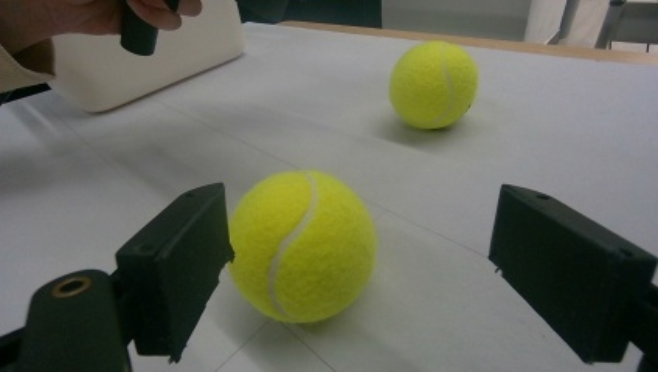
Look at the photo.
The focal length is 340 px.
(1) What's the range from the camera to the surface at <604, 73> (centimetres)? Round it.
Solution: About 32 centimeters
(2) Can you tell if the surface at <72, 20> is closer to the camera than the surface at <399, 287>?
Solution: No
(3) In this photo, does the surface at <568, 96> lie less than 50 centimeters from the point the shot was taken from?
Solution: Yes
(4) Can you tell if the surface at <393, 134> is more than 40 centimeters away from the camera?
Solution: No
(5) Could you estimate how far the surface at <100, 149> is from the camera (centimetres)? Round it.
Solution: About 33 centimeters
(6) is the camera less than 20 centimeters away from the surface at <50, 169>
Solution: No
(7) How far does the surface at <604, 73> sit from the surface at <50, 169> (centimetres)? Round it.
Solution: About 52 centimeters
